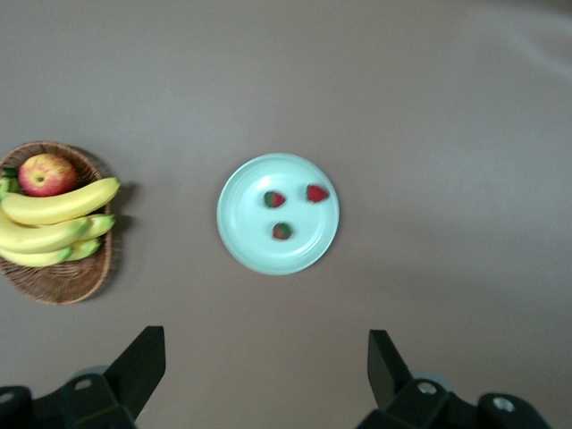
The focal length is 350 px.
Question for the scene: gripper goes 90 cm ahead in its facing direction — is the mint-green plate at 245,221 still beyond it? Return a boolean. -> False
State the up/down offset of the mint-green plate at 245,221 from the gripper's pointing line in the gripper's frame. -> 2 cm up.
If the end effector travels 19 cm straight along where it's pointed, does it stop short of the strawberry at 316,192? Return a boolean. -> True
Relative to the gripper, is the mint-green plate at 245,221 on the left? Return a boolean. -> True
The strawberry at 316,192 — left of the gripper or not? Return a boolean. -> False
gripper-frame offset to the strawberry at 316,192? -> 5 cm right / 7 cm up / 40 cm forward.
